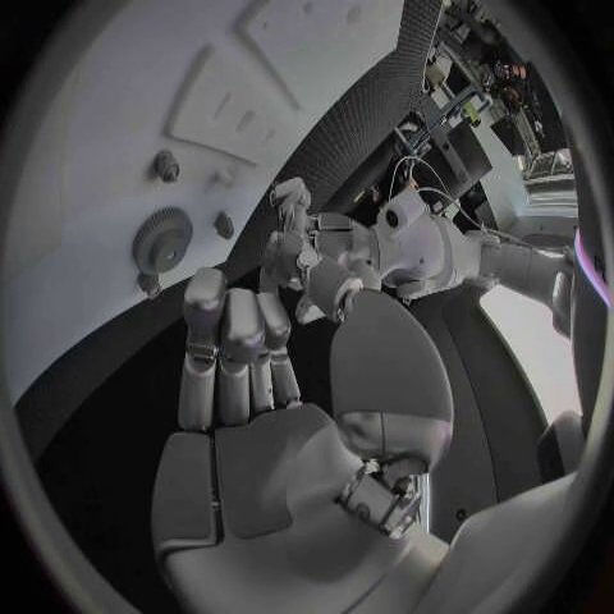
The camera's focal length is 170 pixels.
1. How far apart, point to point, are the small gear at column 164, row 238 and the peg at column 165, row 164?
My estimate is 56 mm.
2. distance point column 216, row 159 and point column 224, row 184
approx 34 mm
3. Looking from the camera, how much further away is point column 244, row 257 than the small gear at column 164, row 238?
I'd say 265 mm.
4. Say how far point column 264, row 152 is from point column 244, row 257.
I'd say 248 mm.
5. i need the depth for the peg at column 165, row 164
Close to 72 mm.
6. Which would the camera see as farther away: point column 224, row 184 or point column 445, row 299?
Probably point column 445, row 299.
